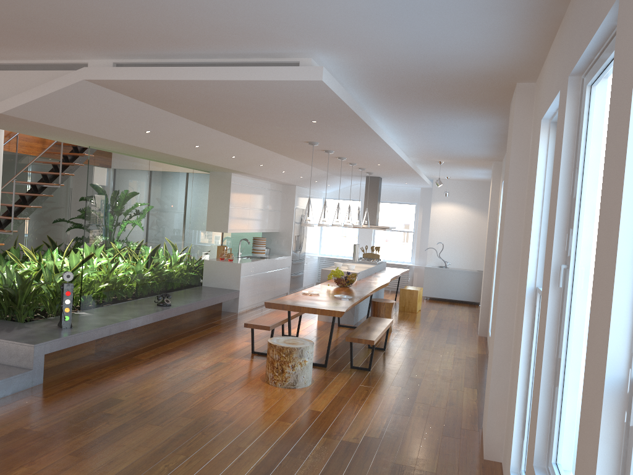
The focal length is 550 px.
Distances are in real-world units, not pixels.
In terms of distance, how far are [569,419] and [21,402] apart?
161 inches

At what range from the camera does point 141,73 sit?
384 centimetres

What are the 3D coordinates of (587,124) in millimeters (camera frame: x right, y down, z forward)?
(1103, -462, 2231)

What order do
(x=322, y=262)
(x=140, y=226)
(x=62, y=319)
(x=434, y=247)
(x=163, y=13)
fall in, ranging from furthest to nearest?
(x=322, y=262), (x=434, y=247), (x=140, y=226), (x=62, y=319), (x=163, y=13)

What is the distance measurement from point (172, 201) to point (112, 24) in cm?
491

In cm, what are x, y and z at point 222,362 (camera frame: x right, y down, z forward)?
(-103, 136, 596)

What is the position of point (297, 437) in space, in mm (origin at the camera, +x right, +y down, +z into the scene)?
(-146, 1498, 4108)

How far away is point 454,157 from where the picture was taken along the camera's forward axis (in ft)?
27.2

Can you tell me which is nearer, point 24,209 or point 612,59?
point 612,59

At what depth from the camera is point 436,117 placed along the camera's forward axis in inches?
209

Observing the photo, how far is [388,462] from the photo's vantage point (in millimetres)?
3804

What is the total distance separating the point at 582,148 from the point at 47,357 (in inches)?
199

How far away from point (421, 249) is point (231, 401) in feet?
29.3

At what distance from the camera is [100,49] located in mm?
3816

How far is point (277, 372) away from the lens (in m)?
5.27

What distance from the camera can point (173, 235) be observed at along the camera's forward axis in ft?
26.6

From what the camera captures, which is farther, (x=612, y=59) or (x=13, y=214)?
(x=13, y=214)

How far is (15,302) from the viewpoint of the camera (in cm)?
558

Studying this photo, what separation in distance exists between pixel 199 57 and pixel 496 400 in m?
3.22

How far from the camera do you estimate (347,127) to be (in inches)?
204

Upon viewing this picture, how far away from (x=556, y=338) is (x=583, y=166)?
735 millimetres

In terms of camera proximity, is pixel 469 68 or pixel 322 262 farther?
pixel 322 262

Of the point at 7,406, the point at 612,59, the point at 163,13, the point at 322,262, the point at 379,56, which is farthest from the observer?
the point at 322,262
